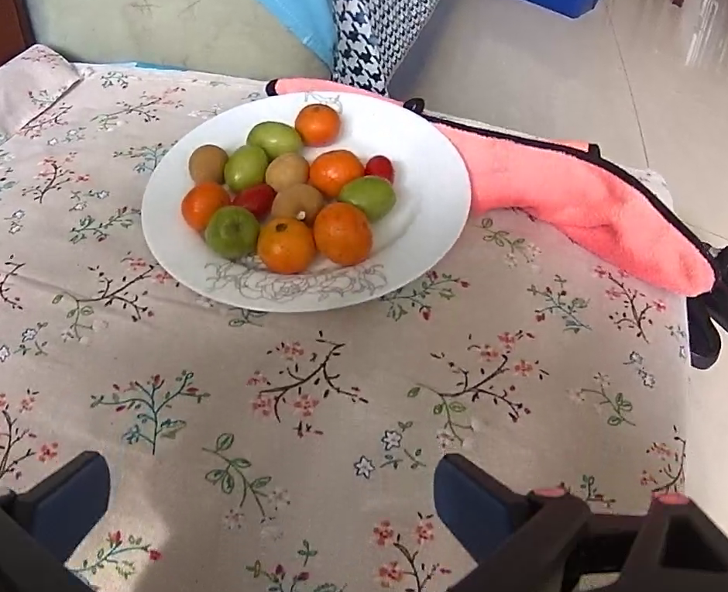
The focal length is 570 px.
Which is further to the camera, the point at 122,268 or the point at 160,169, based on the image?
the point at 160,169

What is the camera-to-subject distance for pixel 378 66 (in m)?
0.606

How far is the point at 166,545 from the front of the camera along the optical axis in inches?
8.71

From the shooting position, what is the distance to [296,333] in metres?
0.298

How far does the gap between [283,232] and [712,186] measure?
112.4cm

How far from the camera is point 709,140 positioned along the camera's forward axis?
47.24 inches

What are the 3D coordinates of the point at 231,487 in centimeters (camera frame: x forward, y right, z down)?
(24.3, -5.8, 8.6)

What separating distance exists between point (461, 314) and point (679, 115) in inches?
50.78

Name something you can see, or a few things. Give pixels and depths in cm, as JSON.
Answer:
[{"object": "pink plush towel", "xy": [589, 200], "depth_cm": 35.9}, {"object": "floral cloth", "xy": [156, 401], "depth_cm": 26.7}, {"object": "fruits", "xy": [291, 196], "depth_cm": 33.4}, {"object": "white plate", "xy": [427, 192], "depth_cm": 36.3}]

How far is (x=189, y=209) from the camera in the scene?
33.0 cm

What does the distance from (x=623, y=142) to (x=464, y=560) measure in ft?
3.677

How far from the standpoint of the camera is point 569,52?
4.635 feet

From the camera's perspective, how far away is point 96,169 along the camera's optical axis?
395 millimetres

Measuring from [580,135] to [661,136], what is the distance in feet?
0.789

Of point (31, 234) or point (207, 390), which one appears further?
point (31, 234)

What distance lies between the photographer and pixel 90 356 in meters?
0.281

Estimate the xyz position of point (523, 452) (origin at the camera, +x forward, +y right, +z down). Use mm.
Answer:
(268, 80, 74)

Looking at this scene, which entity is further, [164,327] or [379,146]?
[379,146]
